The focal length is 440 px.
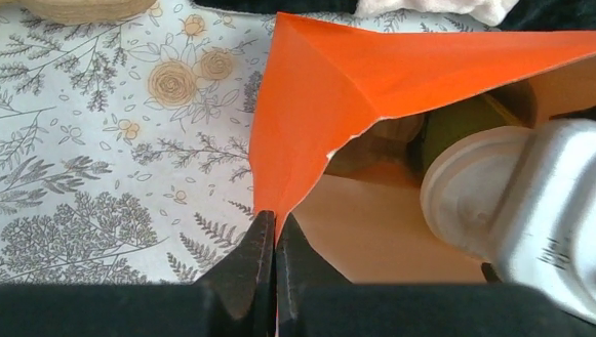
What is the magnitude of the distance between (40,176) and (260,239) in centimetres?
28.2

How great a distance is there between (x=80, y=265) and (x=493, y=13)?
41.4 centimetres

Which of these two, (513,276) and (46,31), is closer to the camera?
(513,276)

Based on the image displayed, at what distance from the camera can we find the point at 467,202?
0.827 ft

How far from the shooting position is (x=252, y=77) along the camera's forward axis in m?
0.384

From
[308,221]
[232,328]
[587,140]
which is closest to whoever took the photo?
[232,328]

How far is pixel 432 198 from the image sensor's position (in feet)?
0.861

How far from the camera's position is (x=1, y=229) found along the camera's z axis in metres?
0.314

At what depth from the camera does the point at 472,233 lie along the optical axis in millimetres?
256

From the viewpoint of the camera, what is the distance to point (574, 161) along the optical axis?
0.095m

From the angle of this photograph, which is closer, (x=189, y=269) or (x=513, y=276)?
(x=513, y=276)

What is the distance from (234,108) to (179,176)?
75 millimetres

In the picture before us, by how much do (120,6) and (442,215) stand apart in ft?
0.828

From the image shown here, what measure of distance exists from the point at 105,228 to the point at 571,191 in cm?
31.8

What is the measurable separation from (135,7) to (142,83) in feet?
0.221

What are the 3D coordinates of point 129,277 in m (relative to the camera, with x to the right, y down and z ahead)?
(-0.129, 0.083, 0.334)

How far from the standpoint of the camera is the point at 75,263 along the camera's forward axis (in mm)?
325

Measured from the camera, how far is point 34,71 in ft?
1.096

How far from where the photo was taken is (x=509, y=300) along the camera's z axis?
0.114 ft

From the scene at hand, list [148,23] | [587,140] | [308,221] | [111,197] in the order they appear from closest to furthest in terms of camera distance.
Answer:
1. [587,140]
2. [308,221]
3. [111,197]
4. [148,23]

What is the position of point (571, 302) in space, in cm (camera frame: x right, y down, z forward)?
(6.0, 2.9, 9.8)

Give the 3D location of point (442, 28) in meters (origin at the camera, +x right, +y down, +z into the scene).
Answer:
(0.145, -0.141, 0.443)

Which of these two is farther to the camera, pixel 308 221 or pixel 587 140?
pixel 308 221
